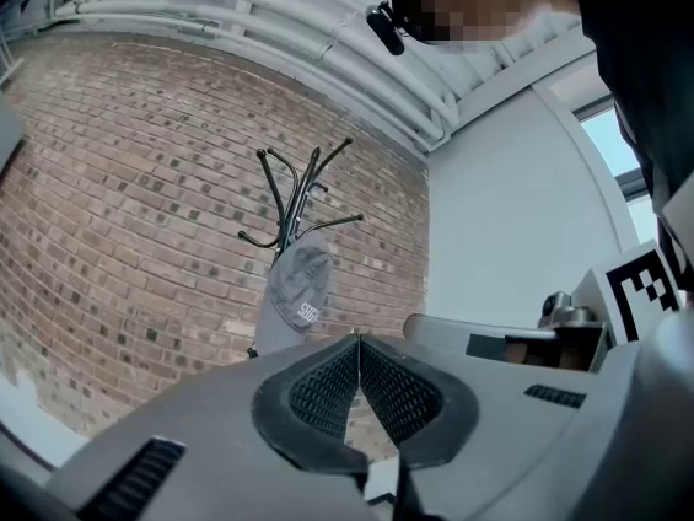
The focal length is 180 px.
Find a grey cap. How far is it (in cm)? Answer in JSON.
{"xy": [296, 291], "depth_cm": 31.4}
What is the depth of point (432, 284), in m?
1.182
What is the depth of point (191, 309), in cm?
50.2
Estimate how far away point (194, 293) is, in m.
0.522
